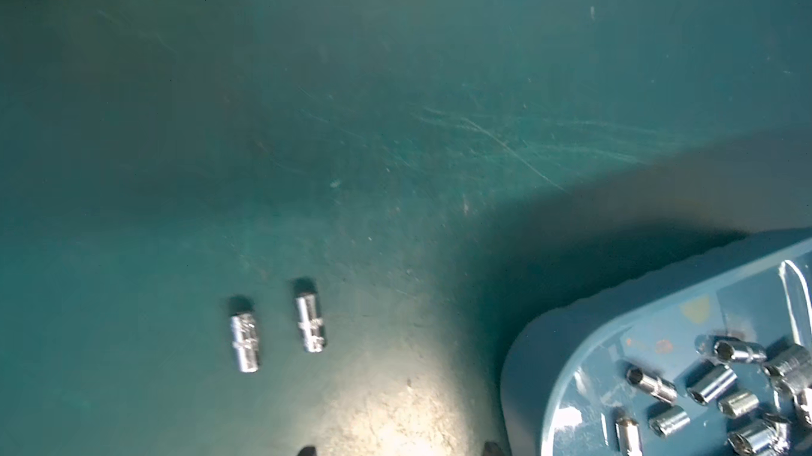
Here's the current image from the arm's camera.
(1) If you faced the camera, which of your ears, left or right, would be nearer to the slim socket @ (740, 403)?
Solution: Left.
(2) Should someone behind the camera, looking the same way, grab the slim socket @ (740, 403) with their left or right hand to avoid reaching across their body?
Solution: Right.
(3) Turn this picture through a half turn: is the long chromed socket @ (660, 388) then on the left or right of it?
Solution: Left.
